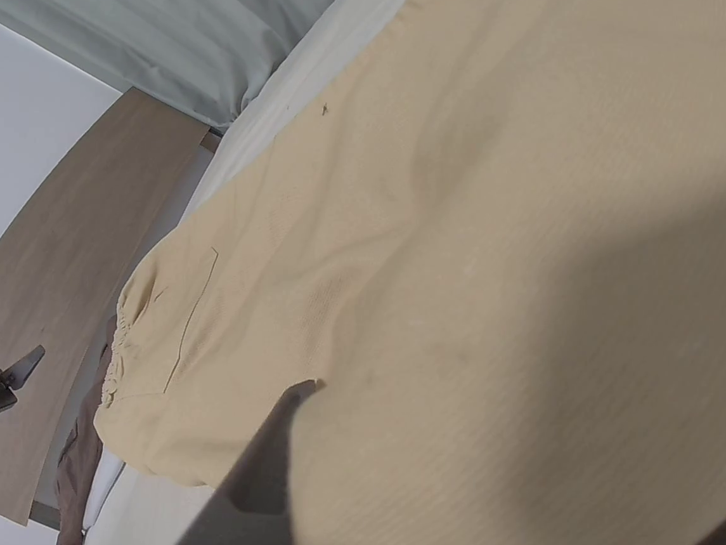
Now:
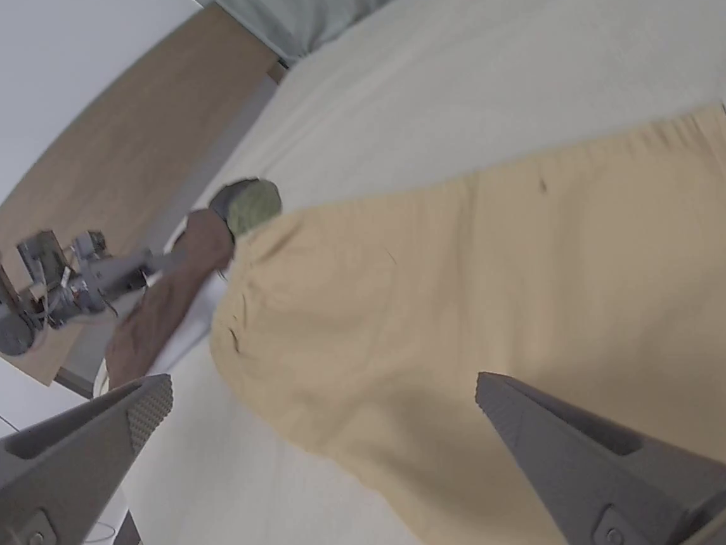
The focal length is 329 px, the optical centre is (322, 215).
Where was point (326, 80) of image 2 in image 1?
[243, 136]
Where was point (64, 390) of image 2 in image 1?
[39, 526]
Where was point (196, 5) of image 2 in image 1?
[117, 94]
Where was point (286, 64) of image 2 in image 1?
[219, 132]
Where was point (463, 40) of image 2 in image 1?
[351, 32]
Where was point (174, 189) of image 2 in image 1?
[117, 291]
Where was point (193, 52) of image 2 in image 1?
[117, 142]
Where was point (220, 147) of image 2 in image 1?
[163, 235]
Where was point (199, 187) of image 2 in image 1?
hidden
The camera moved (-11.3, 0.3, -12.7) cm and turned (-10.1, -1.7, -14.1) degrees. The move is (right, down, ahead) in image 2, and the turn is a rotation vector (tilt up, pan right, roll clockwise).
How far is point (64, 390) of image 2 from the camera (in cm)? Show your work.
In image 1: (39, 526)
Lens distortion: too large to triangulate
Depth by eye ≈ 71.3 cm
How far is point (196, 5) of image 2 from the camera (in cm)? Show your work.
In image 1: (117, 94)
Lens distortion: too large to triangulate
Depth by eye ≈ 125.7 cm
